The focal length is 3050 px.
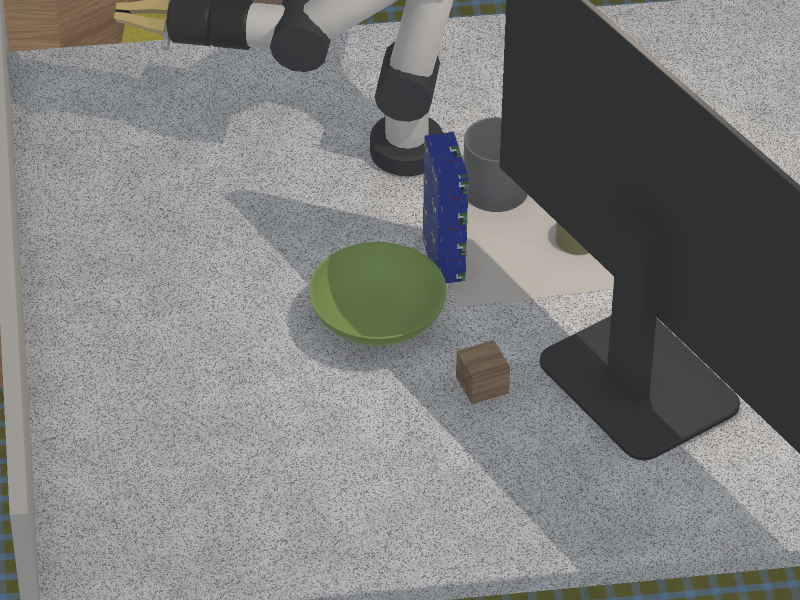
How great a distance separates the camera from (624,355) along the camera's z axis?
373.4 centimetres

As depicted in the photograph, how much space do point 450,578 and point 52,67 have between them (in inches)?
41.76

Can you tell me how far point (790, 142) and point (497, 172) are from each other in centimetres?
43.0

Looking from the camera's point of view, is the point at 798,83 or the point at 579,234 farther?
the point at 798,83

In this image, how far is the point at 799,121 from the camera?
415.2 centimetres

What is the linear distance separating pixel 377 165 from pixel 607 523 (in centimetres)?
68.3

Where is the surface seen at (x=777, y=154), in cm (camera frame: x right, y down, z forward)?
(50.7, -19.5, 410.4)

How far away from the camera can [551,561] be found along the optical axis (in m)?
3.60

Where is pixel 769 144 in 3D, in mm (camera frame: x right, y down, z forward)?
(498, -210, 4118)

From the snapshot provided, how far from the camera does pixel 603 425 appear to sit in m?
3.74

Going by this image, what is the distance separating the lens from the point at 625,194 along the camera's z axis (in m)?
3.62

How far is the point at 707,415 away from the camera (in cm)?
375.0

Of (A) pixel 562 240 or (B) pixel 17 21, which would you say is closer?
(A) pixel 562 240

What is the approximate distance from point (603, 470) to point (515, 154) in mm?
420

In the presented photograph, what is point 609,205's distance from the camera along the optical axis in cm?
366.9

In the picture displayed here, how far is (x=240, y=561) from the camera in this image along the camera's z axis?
359.2cm

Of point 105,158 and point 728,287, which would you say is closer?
point 728,287
